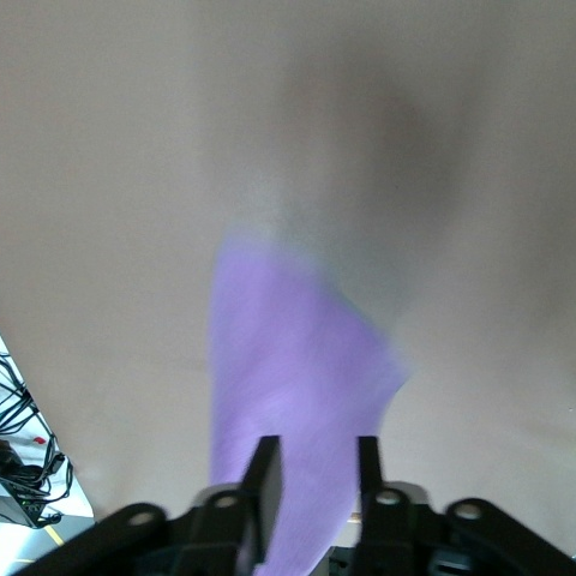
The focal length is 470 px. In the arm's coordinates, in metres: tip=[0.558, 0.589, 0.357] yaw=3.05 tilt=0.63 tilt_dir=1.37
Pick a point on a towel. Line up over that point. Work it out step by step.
Towel: at (287, 360)
Spot straight below the gripper: (357, 130)
Gap right in the image ≈ -0.041 m
Gap up in the image ≈ -0.099 m
Image right, in the arm's axes = (cos(yaw), sin(yaw)) = (cos(3.05), sin(3.05)) = (-0.996, 0.091)
Image up, in the arm's axes = (-sin(yaw), cos(yaw)) = (-0.091, -0.996)
Move = gap right × image right + gap up × image up = -0.041 × (-0.996, 0.091) + (-0.099) × (-0.091, -0.996) = (0.050, 0.095) m
Target = tip + move = (0.558, 0.589) + (0.050, 0.095) = (0.608, 0.684) m
Length of the move = √(0.050² + 0.095²) = 0.107 m
Lined up before the move (within 0.02 m)? 0.107 ≥ 0.02, so no
